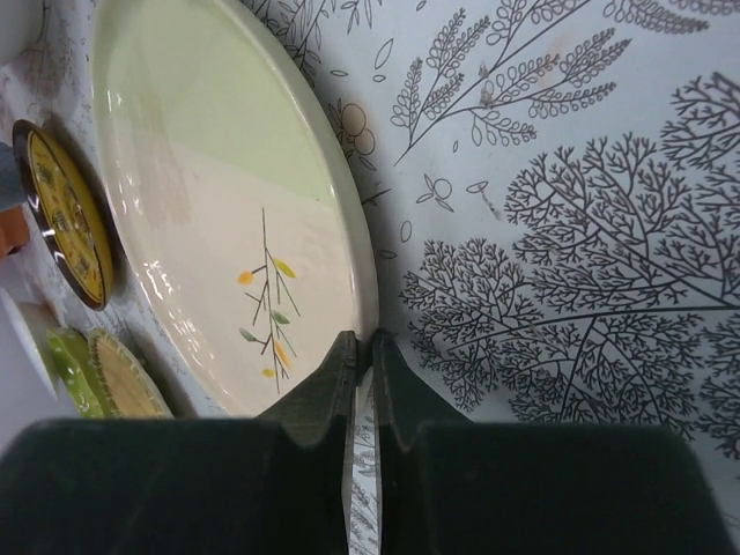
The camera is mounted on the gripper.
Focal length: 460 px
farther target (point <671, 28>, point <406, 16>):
point <406, 16>
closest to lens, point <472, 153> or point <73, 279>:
point <472, 153>
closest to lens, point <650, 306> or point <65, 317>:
point <650, 306>
